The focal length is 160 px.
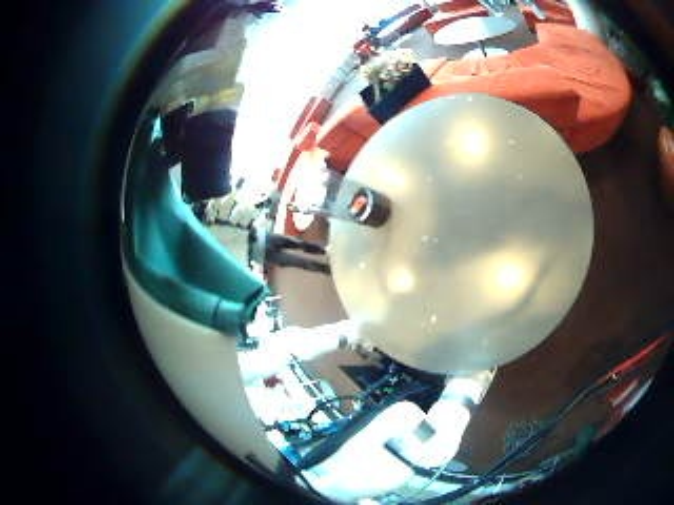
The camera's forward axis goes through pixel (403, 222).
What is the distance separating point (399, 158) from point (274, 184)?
4.803m

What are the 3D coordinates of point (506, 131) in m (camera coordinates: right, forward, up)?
(0.269, 0.335, 0.241)

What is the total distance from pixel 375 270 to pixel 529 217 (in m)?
0.457

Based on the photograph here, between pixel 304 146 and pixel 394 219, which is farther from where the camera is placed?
pixel 304 146

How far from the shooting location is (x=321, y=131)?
149.8 cm

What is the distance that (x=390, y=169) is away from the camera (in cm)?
54.9

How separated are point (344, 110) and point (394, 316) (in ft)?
5.589

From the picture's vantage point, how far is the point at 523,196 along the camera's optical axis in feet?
0.978

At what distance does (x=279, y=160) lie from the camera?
12.154ft

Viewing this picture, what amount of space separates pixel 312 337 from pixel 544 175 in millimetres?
799

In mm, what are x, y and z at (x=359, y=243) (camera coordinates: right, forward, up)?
(-170, 573, -77)

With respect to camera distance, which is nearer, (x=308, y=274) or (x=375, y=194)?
(x=375, y=194)

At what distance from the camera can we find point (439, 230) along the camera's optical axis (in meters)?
0.406

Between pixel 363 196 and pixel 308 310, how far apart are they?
9.055ft

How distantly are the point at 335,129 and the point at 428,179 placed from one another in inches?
56.39

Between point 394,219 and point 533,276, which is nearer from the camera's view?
point 533,276

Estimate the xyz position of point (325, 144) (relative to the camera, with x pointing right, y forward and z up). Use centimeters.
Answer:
(-86.6, 150.2, 85.7)

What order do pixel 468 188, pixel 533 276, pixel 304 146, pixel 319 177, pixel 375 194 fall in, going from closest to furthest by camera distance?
1. pixel 533 276
2. pixel 319 177
3. pixel 468 188
4. pixel 375 194
5. pixel 304 146

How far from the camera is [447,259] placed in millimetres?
378

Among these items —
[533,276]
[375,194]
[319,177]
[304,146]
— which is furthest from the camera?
[304,146]

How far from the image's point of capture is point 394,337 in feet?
1.365

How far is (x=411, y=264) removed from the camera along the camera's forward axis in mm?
433

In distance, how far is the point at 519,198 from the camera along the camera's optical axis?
30.3cm
